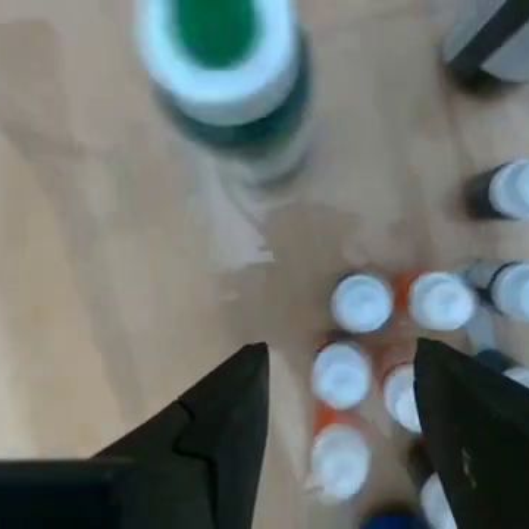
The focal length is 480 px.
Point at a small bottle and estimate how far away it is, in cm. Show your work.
Position in the image: (363, 300)
Opposite edges: (331, 303), (393, 303)
Span in the image = 393 - 331 = 62 px
Physical span ≈ 2.2 cm
Depth = focal length × physical span / span in the image = 480 × 2.2 / 62 = 17.0 cm
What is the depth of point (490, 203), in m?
0.183
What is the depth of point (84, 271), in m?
0.186
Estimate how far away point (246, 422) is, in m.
0.078
